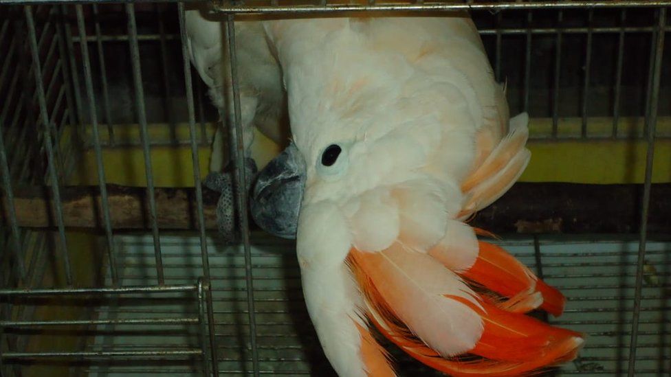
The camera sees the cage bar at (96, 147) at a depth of twenty-three inches.
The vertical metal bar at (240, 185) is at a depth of twenty-two inches.
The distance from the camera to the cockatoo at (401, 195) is twenty-two inches.
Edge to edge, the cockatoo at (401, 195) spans six inches.
